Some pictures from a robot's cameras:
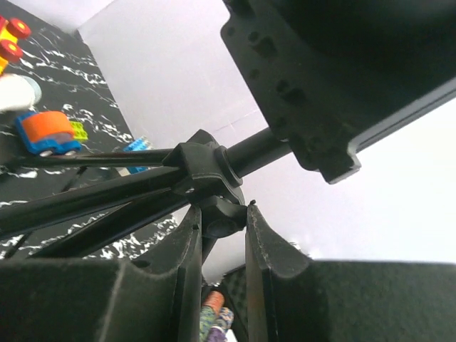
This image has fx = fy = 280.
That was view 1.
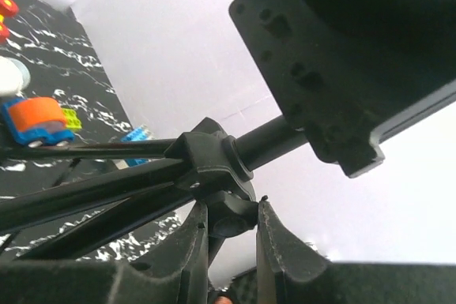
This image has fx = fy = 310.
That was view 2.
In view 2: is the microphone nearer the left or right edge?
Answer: left
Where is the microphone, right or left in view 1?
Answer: left
